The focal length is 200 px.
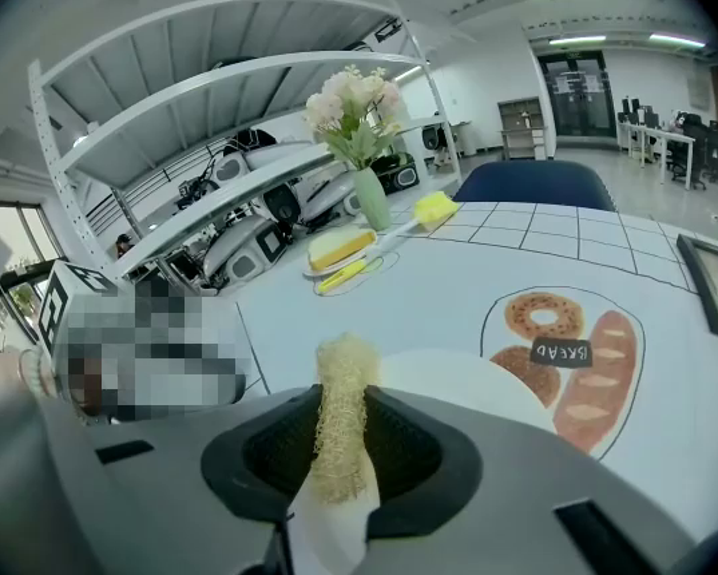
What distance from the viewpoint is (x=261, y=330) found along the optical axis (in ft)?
0.893

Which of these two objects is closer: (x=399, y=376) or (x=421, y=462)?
(x=421, y=462)

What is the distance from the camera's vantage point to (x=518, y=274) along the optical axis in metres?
0.181

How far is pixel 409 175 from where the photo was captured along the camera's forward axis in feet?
4.168

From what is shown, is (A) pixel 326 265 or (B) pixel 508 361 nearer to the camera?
(B) pixel 508 361

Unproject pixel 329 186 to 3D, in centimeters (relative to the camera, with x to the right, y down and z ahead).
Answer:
(-15.2, -54.2, 100.9)

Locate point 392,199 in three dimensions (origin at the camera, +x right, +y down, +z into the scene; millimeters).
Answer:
(212, -544, 1199)

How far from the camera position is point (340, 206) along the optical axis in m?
1.057

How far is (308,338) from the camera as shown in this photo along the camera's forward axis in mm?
224

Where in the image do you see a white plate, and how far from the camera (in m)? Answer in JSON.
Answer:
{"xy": [480, 392], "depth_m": 0.109}

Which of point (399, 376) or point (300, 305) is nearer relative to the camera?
point (399, 376)

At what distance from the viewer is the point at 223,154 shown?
2.342ft

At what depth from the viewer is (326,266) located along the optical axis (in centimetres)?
31.4

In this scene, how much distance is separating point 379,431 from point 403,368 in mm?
66

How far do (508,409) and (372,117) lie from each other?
383 mm

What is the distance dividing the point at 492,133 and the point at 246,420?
522.9 centimetres

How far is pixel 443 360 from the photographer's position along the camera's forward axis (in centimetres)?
13.5

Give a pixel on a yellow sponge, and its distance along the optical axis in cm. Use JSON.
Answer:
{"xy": [342, 369], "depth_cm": 10.3}

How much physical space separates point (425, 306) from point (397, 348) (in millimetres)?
55
